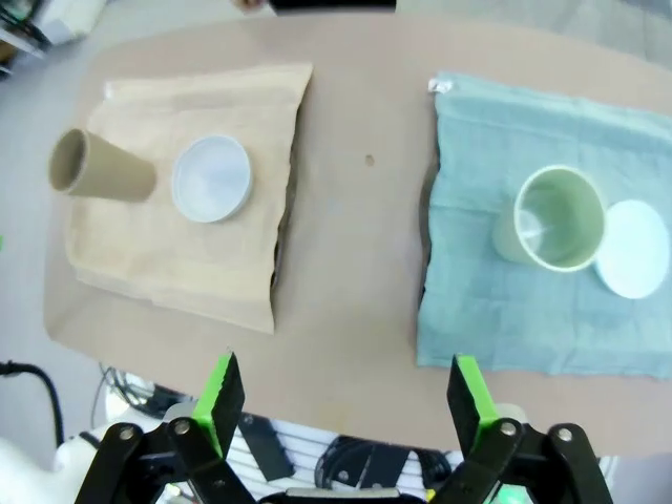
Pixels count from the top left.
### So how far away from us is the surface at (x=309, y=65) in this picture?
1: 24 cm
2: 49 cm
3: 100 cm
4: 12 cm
2

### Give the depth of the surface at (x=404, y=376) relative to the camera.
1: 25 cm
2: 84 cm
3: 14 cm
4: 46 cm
4

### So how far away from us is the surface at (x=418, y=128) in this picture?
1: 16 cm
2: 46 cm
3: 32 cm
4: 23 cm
2

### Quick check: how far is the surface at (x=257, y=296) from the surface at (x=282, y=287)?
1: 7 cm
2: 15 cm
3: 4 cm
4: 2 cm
3

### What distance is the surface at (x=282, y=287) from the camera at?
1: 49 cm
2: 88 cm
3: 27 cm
1

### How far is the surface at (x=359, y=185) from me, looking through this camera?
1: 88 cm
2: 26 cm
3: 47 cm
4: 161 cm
3

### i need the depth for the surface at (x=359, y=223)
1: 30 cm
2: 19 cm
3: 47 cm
3

